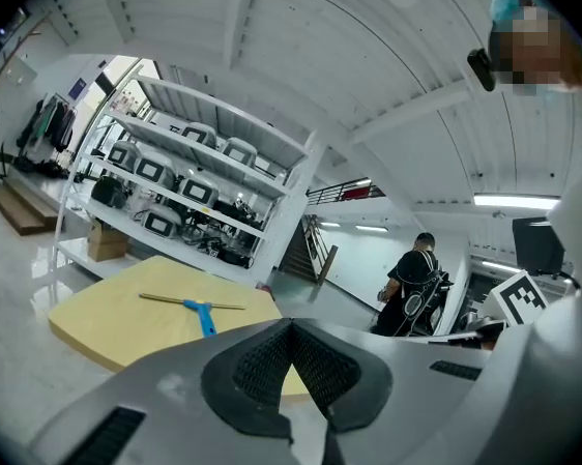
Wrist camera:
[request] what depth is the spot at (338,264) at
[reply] roughly 559.6 centimeters
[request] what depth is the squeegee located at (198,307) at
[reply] roughly 36.8 centimeters
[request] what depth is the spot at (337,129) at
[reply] roughly 199.6 centimeters
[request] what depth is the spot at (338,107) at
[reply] roughly 175.3 centimeters
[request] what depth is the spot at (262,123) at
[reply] roughly 118.3 centimeters
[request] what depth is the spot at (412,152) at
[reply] roughly 180.2 centimeters
